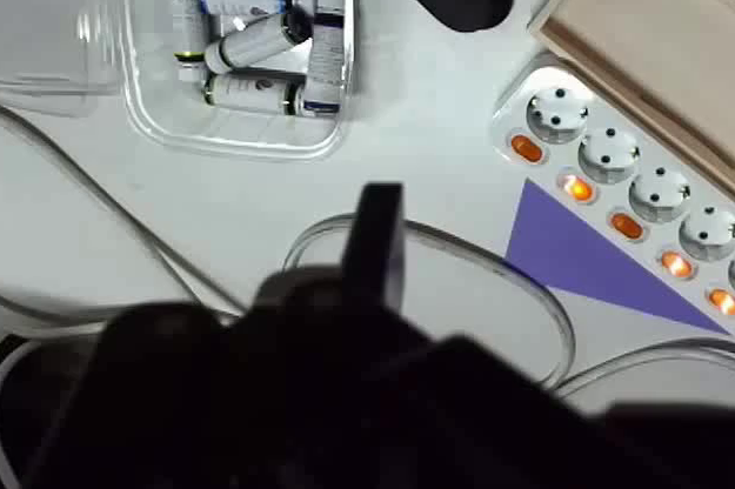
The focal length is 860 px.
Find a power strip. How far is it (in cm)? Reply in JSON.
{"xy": [675, 221], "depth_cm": 55.9}
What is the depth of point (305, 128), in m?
0.60
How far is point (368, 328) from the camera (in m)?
0.11
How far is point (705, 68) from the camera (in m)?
0.56
